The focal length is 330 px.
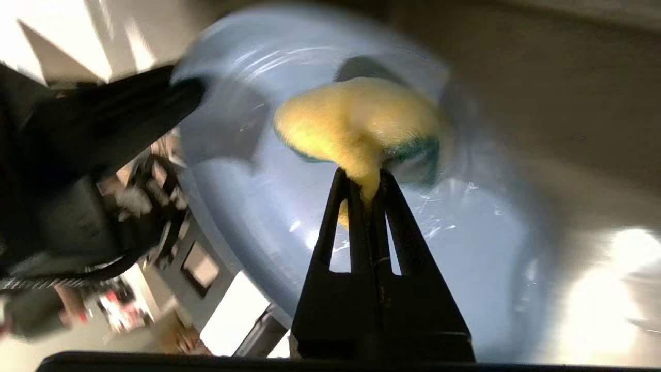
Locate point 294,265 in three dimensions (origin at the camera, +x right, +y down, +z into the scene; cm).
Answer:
(-2.4, 5.0, 21.3)

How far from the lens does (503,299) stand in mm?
141

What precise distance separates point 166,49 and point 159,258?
0.299m

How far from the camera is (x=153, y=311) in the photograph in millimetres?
1451

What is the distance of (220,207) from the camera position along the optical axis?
200 millimetres

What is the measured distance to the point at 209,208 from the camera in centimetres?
19.7

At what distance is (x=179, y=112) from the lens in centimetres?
14.9

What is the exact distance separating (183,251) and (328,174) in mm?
325

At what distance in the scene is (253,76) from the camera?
160mm

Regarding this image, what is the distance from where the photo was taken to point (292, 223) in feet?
0.674

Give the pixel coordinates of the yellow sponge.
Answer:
(356, 119)

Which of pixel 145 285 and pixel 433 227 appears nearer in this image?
pixel 433 227

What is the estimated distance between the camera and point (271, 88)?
164 millimetres

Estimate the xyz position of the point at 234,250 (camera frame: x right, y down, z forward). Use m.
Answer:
(-0.061, 0.040, 0.208)

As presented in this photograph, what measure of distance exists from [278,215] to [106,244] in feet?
0.293

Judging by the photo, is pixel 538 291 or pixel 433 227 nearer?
pixel 538 291

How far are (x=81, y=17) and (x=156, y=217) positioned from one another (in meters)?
0.220

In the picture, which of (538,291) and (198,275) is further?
(198,275)
